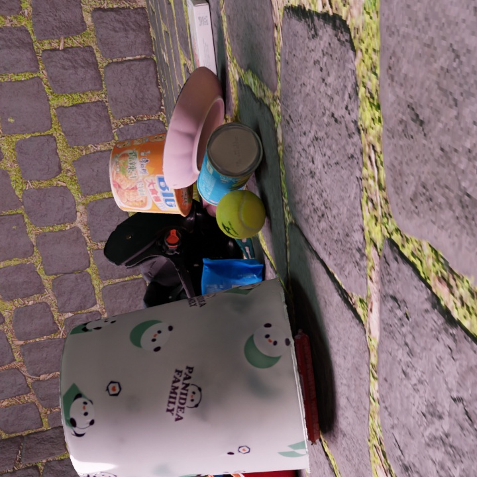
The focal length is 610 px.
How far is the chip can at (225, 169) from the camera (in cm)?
83.3
